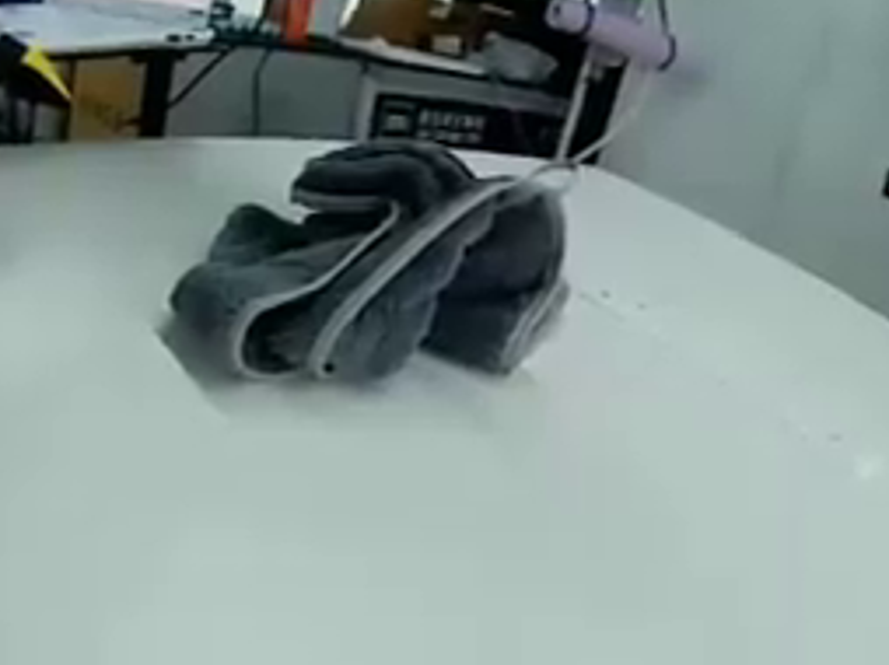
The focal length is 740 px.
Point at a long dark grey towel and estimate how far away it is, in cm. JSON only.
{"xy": [330, 295], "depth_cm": 38.8}
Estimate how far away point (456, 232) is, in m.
0.413
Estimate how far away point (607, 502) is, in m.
0.372
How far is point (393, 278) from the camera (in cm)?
40.4
